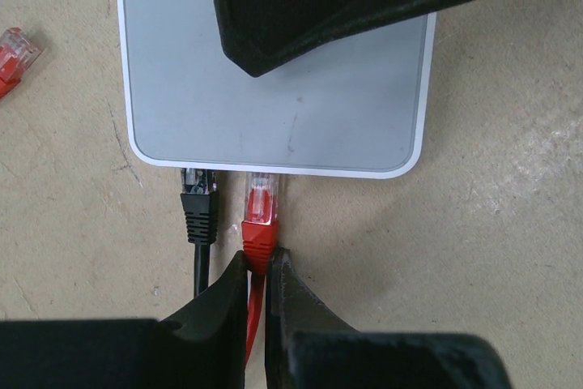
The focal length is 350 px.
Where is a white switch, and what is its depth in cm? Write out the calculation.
Position in the image: (275, 105)
Endpoints: (123, 79), (426, 97)
Apparent span = sqrt((426 - 123)^2 + (97 - 79)^2) = 304 px
Actual span: about 10.1 cm
Distance from the camera = focal length * actual span / apparent span = 350 * 10.1 / 304 = 11.6 cm
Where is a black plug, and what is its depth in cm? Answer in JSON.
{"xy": [199, 203], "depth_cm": 13.8}
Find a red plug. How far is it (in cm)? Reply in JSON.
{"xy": [261, 207], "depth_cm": 13.4}
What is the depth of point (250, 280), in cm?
10.3
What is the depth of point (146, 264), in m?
0.168
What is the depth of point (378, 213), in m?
0.138
